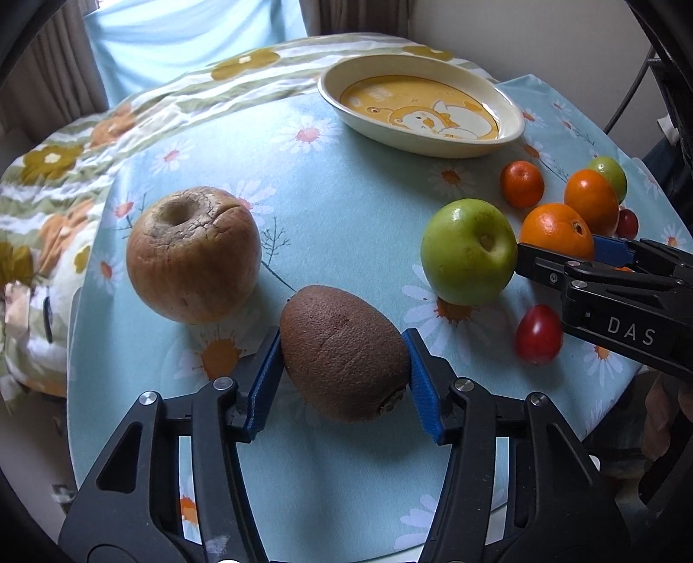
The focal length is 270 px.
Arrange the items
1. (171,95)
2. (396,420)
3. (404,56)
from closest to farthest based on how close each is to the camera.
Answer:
(396,420) → (404,56) → (171,95)

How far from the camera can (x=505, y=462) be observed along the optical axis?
92 mm

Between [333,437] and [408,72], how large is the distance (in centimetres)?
35.8

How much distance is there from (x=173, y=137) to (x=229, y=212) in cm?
22.8

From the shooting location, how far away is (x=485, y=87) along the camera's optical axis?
0.221 meters

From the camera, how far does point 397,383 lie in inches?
3.58

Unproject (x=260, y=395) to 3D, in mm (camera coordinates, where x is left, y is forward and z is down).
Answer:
(27, 75, 42)

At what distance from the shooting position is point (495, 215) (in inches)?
4.30

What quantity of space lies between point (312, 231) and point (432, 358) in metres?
0.106

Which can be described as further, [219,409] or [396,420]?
[396,420]

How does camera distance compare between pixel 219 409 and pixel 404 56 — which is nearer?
pixel 219 409

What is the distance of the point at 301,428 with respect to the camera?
0.364 feet

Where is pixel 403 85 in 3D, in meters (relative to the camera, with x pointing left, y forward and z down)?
(-0.066, 0.249, -0.204)

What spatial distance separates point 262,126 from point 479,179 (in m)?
0.201

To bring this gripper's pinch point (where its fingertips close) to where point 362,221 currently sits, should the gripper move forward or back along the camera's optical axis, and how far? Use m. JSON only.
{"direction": "forward", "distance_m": 0.037}

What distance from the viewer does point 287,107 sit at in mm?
241

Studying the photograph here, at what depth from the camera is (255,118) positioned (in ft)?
0.767

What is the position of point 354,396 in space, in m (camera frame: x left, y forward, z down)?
(-0.003, 0.086, 0.047)

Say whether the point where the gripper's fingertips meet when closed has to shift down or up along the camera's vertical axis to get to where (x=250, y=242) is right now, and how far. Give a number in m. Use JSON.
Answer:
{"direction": "up", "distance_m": 0.045}

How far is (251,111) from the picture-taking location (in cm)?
24.2

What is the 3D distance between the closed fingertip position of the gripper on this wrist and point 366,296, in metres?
0.025

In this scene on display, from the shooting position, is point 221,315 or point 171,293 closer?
point 171,293

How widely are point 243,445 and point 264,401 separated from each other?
0.197 ft

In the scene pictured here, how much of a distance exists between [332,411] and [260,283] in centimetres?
8.6

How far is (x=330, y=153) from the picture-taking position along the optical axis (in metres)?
0.199

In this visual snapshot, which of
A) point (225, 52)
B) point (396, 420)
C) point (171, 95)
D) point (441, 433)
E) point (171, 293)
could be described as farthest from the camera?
point (225, 52)

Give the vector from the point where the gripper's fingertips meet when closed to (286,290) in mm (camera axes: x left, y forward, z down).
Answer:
(33, 15, -20)
